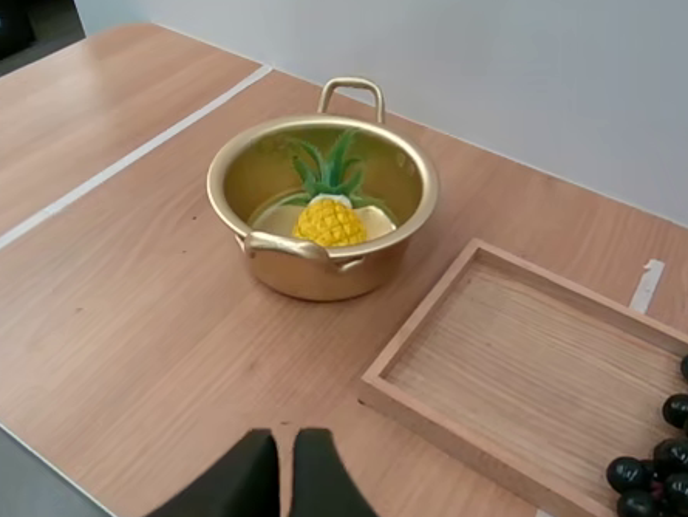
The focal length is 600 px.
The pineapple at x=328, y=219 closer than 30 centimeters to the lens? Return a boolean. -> False
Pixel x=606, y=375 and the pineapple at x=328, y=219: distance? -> Roughly 21.6 centimeters
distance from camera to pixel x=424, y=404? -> Roughly 35.5 centimeters
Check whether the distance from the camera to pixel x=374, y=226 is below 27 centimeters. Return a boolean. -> False
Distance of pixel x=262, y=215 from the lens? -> Roughly 49.7 centimeters
